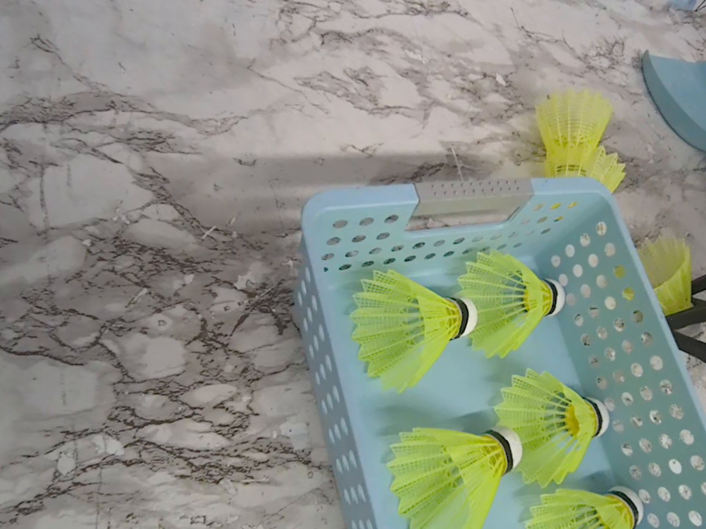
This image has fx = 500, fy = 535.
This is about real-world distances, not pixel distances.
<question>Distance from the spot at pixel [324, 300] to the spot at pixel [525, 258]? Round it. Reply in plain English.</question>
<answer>The spot at pixel [525, 258] and the spot at pixel [324, 300] sit about 18 cm from each other.</answer>
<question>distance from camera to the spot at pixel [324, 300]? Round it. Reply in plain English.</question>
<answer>The distance from the camera to the spot at pixel [324, 300] is 23 cm.</answer>
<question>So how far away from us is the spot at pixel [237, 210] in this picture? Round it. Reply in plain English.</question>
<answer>From the lens, the spot at pixel [237, 210] is about 33 cm away.</answer>
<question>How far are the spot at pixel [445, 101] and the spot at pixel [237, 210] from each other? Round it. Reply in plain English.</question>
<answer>Measured point to point, the spot at pixel [445, 101] and the spot at pixel [237, 210] are 20 cm apart.</answer>
